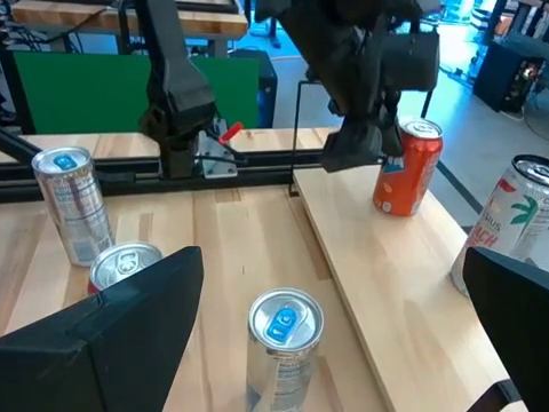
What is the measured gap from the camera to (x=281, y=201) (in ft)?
1.886

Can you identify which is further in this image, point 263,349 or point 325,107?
point 325,107

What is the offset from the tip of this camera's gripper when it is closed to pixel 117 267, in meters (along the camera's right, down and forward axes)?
(-0.143, 0.031, 0.197)

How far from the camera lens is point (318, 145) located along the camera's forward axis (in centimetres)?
71.6

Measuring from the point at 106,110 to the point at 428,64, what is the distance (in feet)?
4.392

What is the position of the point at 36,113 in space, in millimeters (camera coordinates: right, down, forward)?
(-844, -328, 1391)

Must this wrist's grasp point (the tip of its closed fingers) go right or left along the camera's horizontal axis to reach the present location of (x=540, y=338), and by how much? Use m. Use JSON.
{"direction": "right", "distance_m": 0.036}

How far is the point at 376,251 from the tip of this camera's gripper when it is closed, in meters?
0.349

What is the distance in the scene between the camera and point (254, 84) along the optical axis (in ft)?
4.914

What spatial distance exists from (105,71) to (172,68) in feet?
3.330

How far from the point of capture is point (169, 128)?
1.652 ft

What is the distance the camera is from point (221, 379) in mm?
359

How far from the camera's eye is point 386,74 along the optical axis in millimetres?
325

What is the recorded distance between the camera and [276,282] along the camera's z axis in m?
0.454

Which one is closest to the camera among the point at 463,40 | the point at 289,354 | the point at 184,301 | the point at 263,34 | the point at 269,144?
the point at 184,301

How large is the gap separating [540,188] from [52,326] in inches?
13.78

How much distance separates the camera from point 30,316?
1.325 feet

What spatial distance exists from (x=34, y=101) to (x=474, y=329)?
5.007 ft

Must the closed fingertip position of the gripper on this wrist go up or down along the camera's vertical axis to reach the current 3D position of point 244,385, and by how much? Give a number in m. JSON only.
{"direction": "down", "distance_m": 0.151}

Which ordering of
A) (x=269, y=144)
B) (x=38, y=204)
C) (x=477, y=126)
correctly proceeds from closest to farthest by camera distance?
(x=38, y=204), (x=269, y=144), (x=477, y=126)

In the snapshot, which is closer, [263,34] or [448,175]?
[448,175]

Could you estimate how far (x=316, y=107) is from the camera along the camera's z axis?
281.3cm

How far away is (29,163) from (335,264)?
41.9 centimetres

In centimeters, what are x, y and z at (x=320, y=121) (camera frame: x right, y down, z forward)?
(33.2, -59.5, 260.9)

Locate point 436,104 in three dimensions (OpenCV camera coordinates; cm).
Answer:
(140.4, -87.8, 309.7)

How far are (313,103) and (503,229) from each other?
2.653 m
